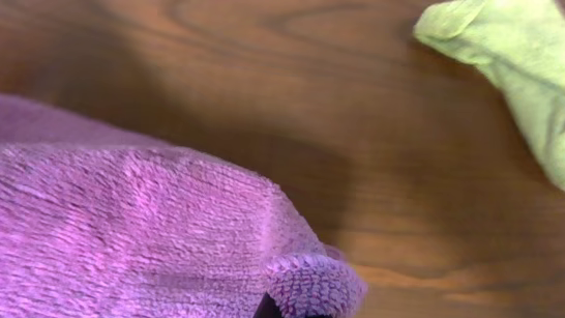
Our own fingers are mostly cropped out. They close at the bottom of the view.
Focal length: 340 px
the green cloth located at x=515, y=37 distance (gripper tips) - 35.4 cm
